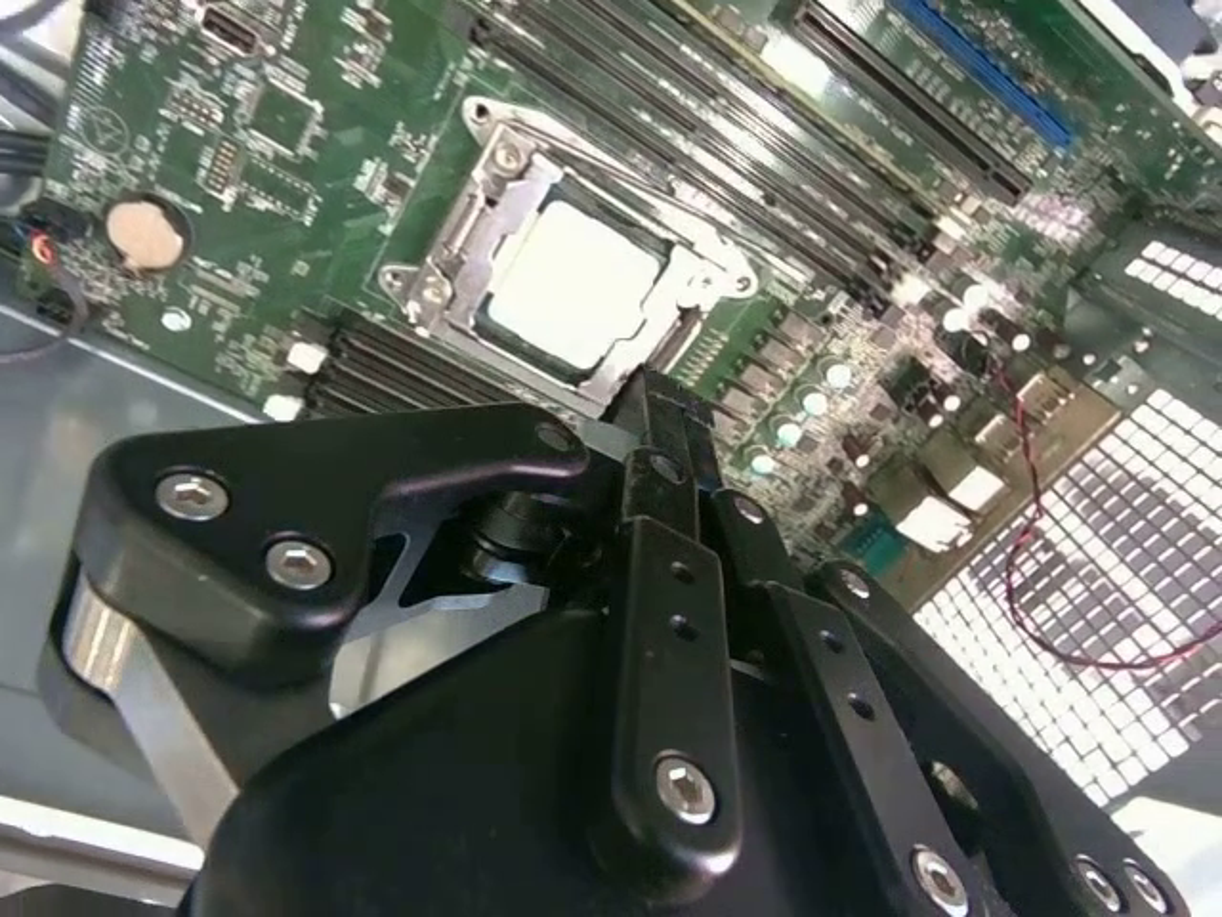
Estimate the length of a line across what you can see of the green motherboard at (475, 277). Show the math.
Actual span: about 32.0 cm
Endpoints: (81, 277), (1077, 277)
Apparent span = 1077 - 81 = 996 px
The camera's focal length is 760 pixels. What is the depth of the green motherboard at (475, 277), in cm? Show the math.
Distance = focal length * actual span / apparent span = 760 * 32.0 / 996 = 24.4 cm
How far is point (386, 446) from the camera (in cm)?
9.5
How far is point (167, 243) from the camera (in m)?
0.219
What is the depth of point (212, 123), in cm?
20.9
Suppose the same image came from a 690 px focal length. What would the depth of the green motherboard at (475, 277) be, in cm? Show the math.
Distance = focal length * actual span / apparent span = 690 * 32.0 / 996 = 22.2 cm
